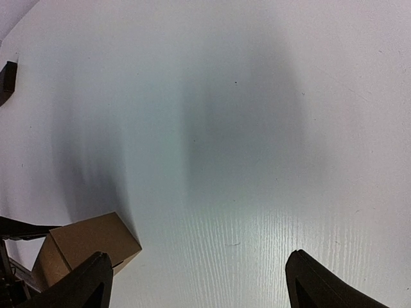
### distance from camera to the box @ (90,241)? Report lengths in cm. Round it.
20 centimetres from the camera.

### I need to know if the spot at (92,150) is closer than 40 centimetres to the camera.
yes

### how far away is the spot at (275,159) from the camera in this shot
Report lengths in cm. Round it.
Estimated at 20 centimetres.

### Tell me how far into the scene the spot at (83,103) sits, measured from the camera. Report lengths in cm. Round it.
Estimated at 29 centimetres.

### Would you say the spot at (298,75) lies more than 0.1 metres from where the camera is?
yes

